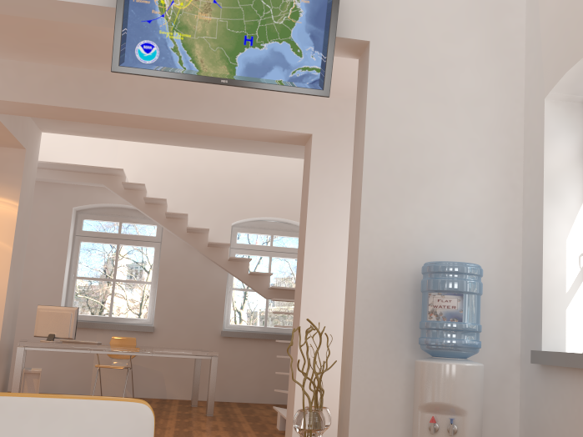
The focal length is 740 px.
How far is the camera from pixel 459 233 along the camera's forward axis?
486 cm

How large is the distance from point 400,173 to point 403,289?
77 cm

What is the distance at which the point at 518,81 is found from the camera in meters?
5.08

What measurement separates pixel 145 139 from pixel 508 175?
588cm

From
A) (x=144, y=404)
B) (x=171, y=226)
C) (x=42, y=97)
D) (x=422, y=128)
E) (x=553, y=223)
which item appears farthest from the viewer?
(x=171, y=226)

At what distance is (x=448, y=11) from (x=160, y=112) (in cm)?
320

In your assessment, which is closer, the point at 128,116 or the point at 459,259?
the point at 459,259

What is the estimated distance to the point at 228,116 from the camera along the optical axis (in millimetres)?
7297

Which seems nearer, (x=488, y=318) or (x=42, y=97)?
(x=488, y=318)

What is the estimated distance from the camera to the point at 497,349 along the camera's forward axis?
4780mm

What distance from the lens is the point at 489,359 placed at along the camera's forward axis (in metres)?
4.77

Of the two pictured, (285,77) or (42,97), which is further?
(42,97)

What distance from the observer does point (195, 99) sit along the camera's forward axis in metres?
7.27

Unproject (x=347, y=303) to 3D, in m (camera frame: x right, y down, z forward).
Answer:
(0.38, 0.57, 4.97)

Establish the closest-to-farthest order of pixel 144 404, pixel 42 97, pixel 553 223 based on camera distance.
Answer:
pixel 144 404 → pixel 553 223 → pixel 42 97

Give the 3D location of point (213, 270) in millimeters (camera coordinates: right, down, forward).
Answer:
(-1153, 768, 10991)

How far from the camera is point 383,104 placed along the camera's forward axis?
4.93m

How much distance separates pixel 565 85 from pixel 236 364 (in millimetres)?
7344

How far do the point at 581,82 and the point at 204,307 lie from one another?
736 centimetres

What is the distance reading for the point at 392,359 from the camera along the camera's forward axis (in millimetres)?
4681

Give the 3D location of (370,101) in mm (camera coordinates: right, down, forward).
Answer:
(530, -784, 4918)

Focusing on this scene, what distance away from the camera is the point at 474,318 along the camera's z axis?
14.3ft

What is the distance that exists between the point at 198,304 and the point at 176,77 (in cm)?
659
